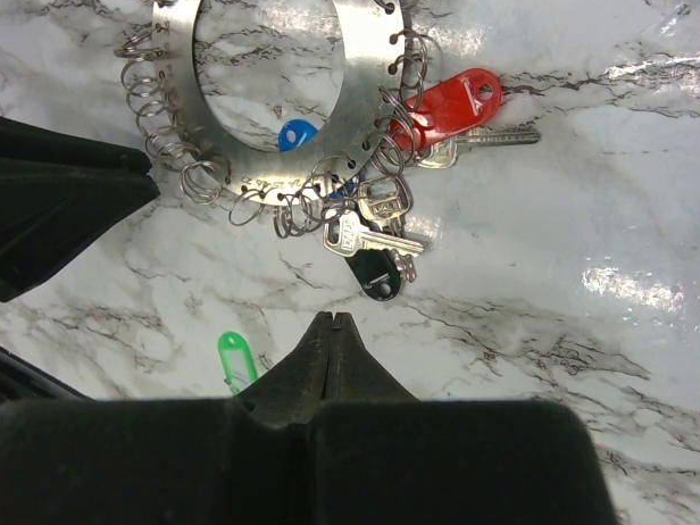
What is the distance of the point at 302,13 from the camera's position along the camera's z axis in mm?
199

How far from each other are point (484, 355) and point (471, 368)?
1.1cm

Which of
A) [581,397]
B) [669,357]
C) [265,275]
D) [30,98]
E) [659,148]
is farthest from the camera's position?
[30,98]

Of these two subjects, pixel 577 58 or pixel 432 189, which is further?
pixel 432 189

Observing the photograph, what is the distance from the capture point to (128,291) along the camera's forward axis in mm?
314

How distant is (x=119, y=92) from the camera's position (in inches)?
10.11

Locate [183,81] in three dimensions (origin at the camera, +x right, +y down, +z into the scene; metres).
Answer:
(-0.088, -0.096, 0.236)

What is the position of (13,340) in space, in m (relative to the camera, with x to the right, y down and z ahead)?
(-0.308, 0.071, 0.405)

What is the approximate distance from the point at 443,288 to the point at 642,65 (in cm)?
11.8

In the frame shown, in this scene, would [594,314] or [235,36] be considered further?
[235,36]

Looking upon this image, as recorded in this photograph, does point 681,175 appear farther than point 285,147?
No

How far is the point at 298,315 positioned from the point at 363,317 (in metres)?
0.041

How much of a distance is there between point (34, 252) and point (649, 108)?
0.269 metres

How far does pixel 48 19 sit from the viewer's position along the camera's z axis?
10.24 inches

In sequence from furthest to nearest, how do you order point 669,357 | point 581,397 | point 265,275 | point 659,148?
point 265,275 > point 581,397 > point 669,357 > point 659,148

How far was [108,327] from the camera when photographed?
1.109 ft

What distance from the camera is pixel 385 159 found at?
20.6 centimetres

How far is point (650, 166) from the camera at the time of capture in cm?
16.5

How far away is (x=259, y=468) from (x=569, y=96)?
0.176 metres

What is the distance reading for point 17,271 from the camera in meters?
0.208

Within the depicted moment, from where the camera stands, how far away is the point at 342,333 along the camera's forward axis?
0.393ft

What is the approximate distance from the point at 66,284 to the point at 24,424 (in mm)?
365

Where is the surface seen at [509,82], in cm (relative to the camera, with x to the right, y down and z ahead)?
(6.3, -7.1, 17.5)
